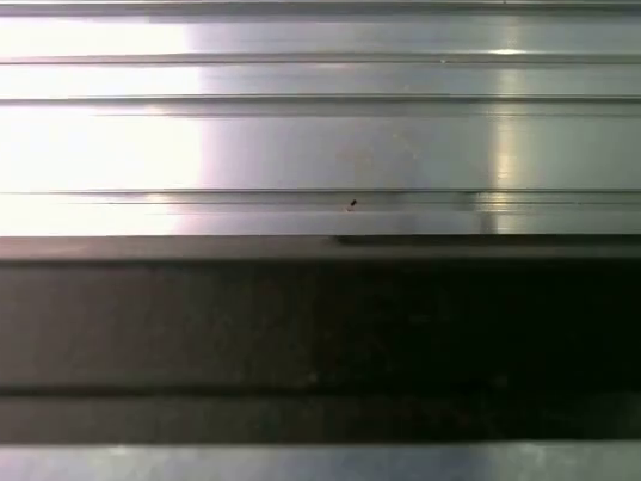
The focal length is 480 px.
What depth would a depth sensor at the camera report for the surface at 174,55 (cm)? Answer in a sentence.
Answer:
The distance from the camera to the surface at 174,55 is 20.2 centimetres.
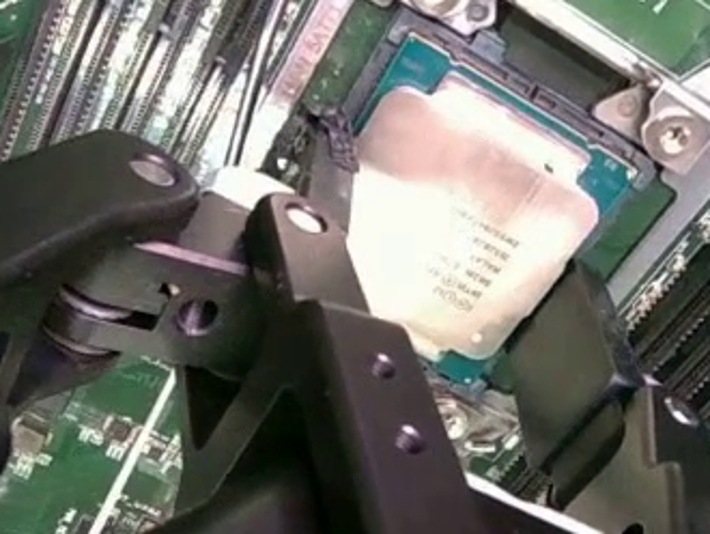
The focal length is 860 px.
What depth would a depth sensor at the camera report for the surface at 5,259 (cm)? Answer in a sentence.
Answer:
The distance from the camera to the surface at 5,259 is 8.3 centimetres.
